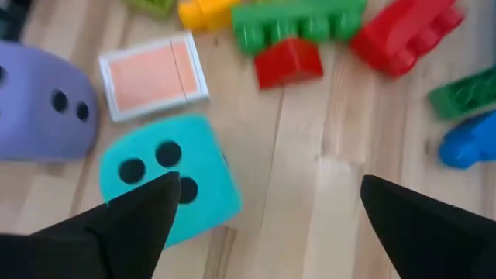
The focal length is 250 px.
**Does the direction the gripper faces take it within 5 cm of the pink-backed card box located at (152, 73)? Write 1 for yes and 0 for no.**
0

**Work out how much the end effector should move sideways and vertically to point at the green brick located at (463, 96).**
Right by 18.8 cm, up by 1.3 cm

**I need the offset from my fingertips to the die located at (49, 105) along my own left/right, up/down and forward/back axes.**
Left by 15.5 cm, up by 1.6 cm, forward by 8.3 cm

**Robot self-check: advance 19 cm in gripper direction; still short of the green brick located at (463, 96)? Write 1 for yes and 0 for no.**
0

